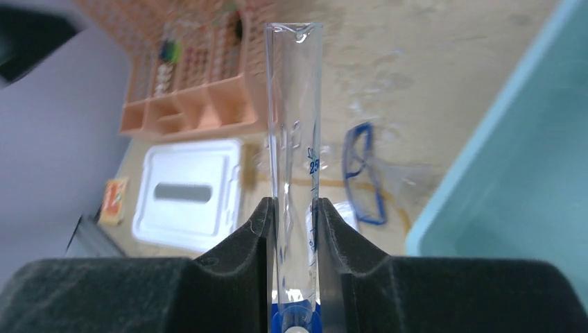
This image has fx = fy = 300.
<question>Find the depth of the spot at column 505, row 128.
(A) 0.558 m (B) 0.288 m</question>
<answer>B</answer>
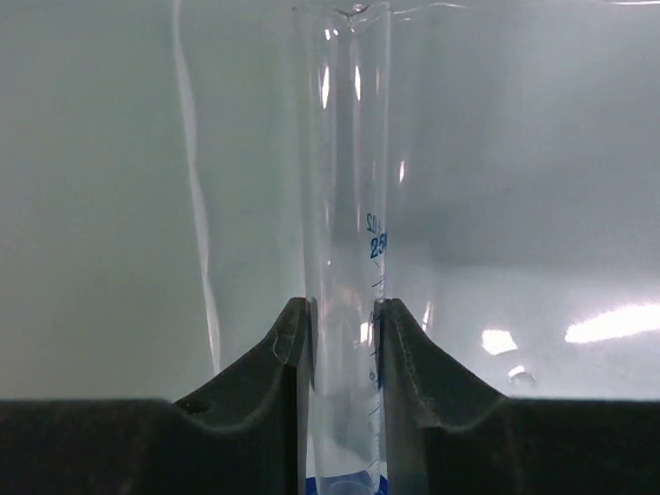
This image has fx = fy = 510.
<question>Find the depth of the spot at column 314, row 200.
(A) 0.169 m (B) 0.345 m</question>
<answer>A</answer>
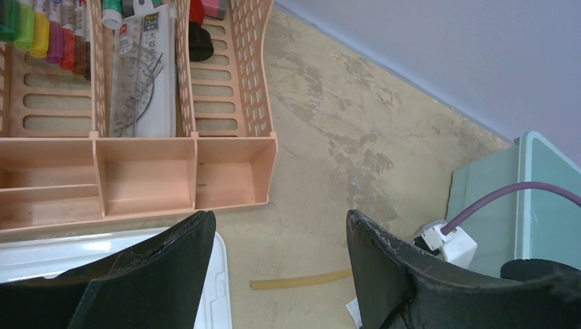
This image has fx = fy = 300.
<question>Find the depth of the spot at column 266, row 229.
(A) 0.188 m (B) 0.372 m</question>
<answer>B</answer>
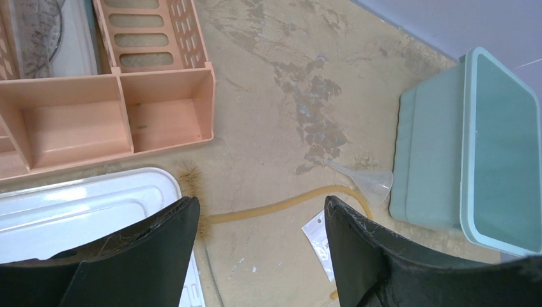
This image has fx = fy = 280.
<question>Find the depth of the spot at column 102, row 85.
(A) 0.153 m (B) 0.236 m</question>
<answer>B</answer>
